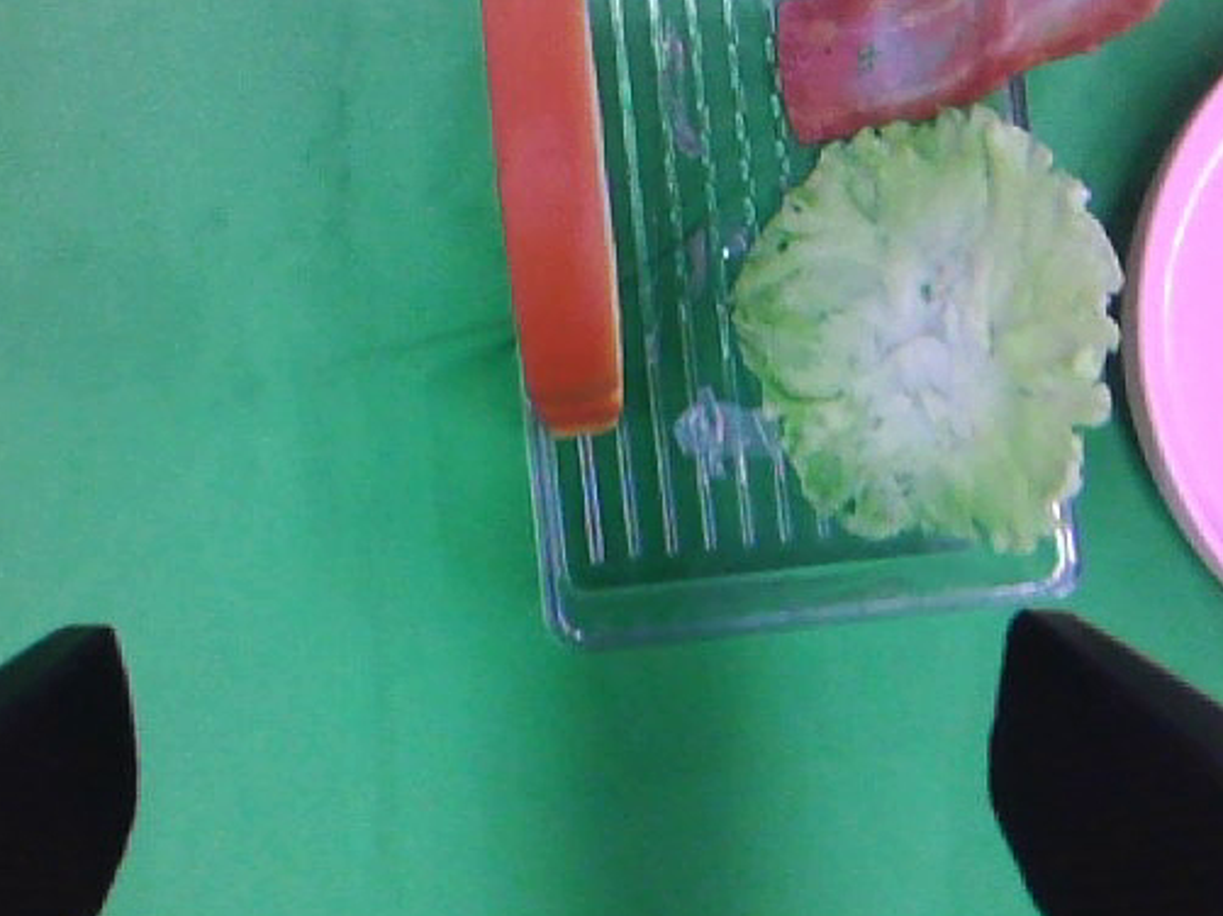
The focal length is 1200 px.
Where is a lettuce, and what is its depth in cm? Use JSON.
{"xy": [924, 325], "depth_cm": 33.1}
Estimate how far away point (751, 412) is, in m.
0.342
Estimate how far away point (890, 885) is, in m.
0.341
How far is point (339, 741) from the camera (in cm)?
33.2
